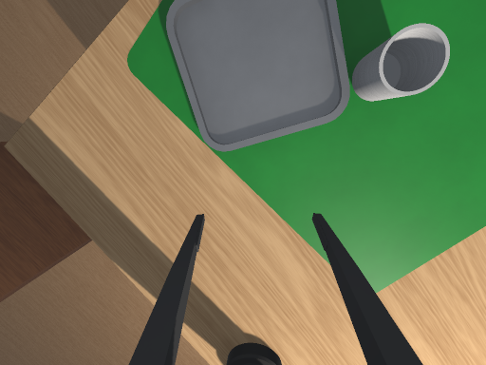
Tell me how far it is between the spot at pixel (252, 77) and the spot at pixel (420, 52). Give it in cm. 15.0 cm
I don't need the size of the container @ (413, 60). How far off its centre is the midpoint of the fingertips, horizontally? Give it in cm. 15.3 cm
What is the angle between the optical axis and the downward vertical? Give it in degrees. 17 deg
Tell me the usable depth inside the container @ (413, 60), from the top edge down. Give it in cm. 5.5 cm
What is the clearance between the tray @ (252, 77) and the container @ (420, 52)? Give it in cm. 0.6 cm
